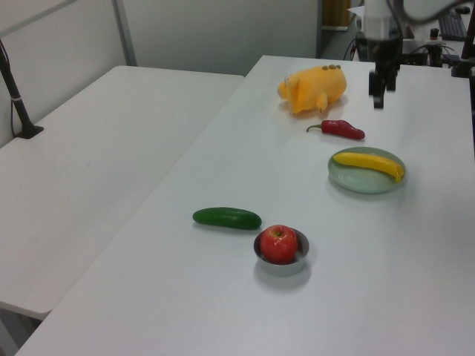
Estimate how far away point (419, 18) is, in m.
0.84
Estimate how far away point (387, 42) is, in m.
0.99
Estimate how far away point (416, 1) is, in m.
0.82
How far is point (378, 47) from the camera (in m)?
1.00
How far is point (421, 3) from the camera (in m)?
0.82
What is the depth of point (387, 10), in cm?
94.1
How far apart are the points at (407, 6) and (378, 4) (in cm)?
11.3
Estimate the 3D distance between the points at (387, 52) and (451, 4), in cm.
19.3
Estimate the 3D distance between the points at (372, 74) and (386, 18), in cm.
12.2
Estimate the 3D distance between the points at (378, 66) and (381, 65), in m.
0.007
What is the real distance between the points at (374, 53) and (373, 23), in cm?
7.1
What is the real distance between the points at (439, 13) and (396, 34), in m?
0.14
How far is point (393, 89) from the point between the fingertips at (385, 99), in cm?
4.4
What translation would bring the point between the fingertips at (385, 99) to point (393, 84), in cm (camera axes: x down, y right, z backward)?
-3.9, 2.4, -1.2
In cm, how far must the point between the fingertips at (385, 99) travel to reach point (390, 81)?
5.1
